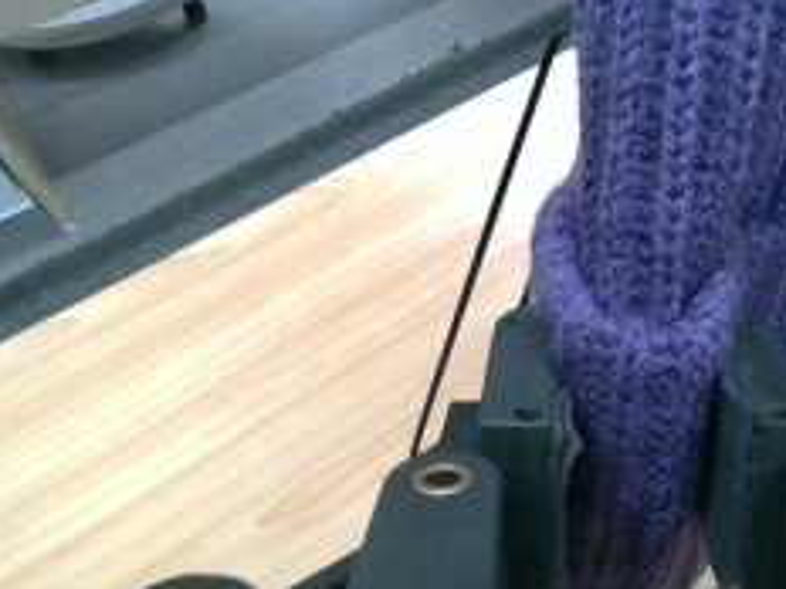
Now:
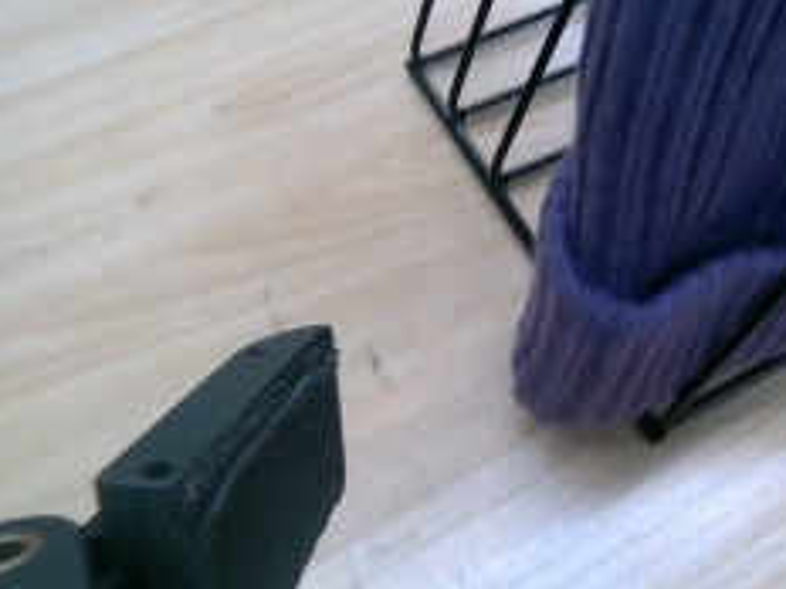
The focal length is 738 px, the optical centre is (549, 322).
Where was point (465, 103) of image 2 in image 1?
hidden
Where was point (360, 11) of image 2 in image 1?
[363, 407]
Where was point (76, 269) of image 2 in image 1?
out of view
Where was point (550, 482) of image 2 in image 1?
out of view
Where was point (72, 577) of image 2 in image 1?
on the gripper
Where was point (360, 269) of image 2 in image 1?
out of view
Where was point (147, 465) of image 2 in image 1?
on the gripper
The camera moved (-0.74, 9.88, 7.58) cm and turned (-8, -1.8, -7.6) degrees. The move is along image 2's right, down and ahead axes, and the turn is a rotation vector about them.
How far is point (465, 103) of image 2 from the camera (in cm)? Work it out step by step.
Same point in image 1: hidden, so can't triangulate
Estimated depth ~ 25.4 cm
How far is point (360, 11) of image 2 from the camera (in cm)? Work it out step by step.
Same point in image 1: (363, 407)
Lens distortion: small
Corrected for the turn = (363, 407) rotated by (8, 1.8, 7.6) degrees = (385, 280)
Disparity in y = 280 - 11 = 269 px
Pixels from centre = 280 - 322 = -42 px
Depth = (focal length * move down - pixels from centre * move ahead) / disparity = (738 * 9.88 - (-42) * 7.58) / 269 = (7291.44 - (-318.36)) / 269 = 7609.8 / 269 = 28.3 cm
